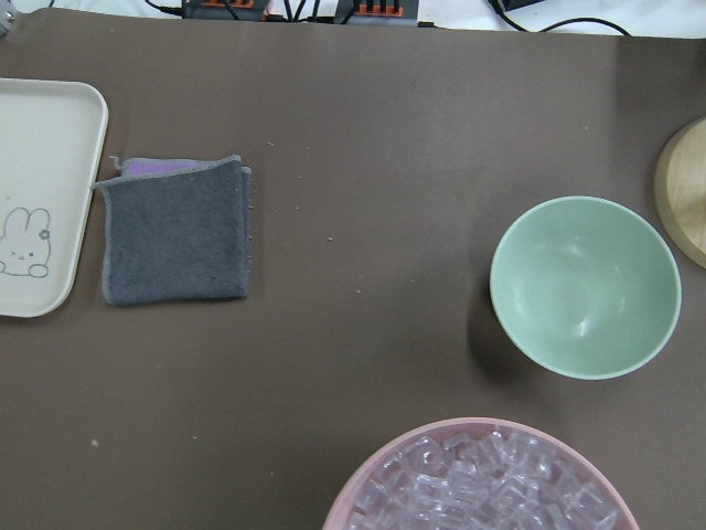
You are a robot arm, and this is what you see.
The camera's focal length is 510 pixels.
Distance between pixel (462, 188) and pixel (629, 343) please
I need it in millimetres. About 181 mm.
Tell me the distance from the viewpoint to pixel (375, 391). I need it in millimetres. About 415 mm.
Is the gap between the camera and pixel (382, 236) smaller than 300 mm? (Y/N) N.
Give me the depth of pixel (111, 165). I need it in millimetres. About 469 mm.
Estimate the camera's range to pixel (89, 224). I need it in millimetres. About 458 mm.
